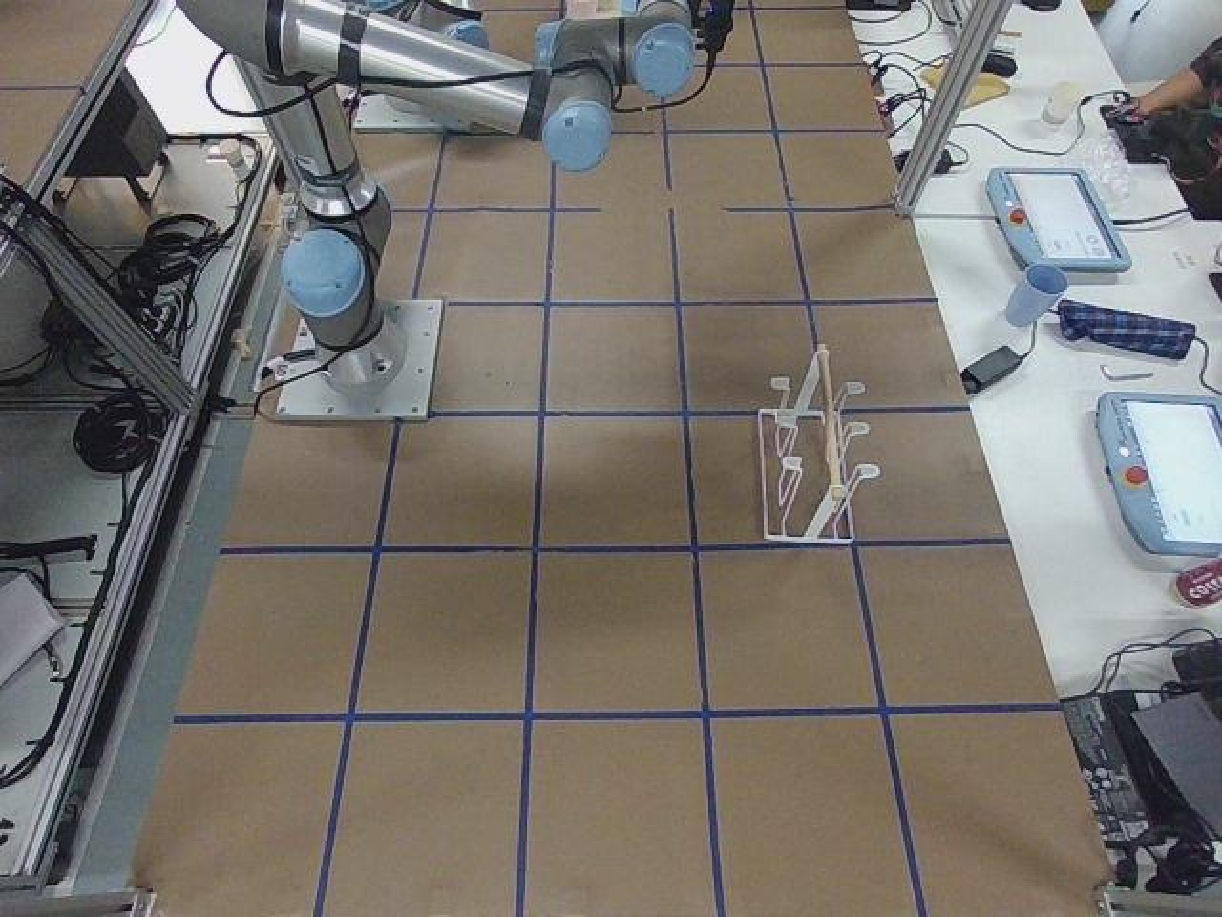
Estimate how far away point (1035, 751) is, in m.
0.915
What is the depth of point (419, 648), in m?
0.991
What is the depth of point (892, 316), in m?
1.275
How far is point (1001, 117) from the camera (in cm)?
167.7
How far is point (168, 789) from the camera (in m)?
0.903
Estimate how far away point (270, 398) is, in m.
1.190
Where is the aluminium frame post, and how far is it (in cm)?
(974, 42), 110.7 cm
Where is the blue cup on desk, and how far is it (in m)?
(1039, 287), 1.304 m
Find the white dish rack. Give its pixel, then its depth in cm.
(812, 484), 110.7 cm
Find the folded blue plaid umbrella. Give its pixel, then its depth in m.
(1137, 331), 1.307 m
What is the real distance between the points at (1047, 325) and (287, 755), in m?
1.480
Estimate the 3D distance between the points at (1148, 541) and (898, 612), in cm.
46.3
